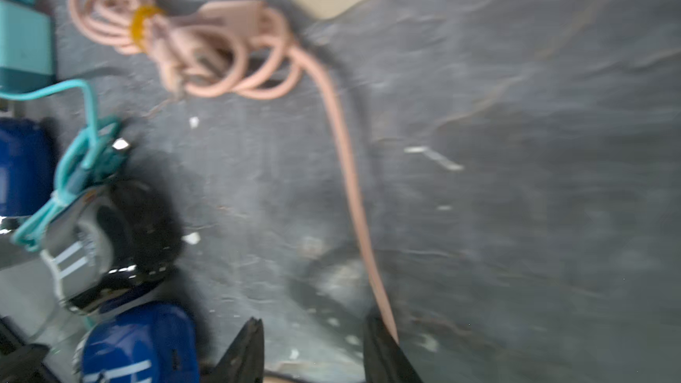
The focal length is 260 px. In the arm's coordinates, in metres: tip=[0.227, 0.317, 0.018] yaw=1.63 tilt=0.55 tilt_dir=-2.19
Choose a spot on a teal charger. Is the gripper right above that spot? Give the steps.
Teal charger: at (7, 30)
Spot straight below the gripper: (326, 315)
Error right in the image ≈ -0.181 m
Error up in the image ≈ 0.120 m
Image right, in the arm's axes = (cos(yaw), sin(yaw)) = (cos(1.63), sin(1.63)) = (-0.059, 0.998)
Image up, in the arm's axes = (-sin(yaw), cos(yaw)) = (-0.998, -0.059)
Move = error right * image right + error up * image up = -0.181 * (-0.059, 0.998) + 0.120 * (-0.998, -0.059) = (-0.109, -0.188) m
Goal = tip + move = (0.227, 0.317) + (-0.109, -0.188) = (0.118, 0.129) m
Distance to move = sqrt((-0.109)^2 + (-0.188)^2) = 0.217 m
Lined up (within 0.02 m)? 0.217 >= 0.02, so no
